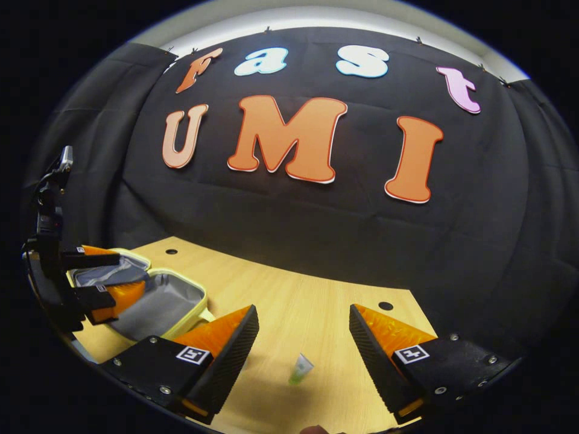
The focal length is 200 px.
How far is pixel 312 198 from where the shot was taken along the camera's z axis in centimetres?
58.9

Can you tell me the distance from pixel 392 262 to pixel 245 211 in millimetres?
551

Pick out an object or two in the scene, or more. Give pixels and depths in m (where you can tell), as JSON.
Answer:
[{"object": "pale yellow-green suitcase", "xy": [197, 302]}, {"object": "wooden table", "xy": [287, 302], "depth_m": 0.521}, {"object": "green-tipped tube", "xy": [301, 367]}]

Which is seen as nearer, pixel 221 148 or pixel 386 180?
pixel 386 180

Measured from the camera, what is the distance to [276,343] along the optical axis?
0.35 metres

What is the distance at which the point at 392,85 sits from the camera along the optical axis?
42.5 cm

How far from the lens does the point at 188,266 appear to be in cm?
61.2

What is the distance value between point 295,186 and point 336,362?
0.56m

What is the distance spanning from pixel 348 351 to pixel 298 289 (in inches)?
11.67

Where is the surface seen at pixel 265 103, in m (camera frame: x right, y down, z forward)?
(-0.088, -0.436, 0.554)

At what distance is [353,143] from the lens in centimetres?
51.2

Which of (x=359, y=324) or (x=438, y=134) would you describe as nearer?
(x=359, y=324)

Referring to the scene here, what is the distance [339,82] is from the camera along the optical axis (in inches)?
18.72

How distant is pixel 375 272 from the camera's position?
611 mm

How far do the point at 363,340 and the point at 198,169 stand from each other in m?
0.76

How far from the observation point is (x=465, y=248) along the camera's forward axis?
18.62 inches

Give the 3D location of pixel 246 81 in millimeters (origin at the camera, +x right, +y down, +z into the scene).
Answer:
(-176, -591, 560)
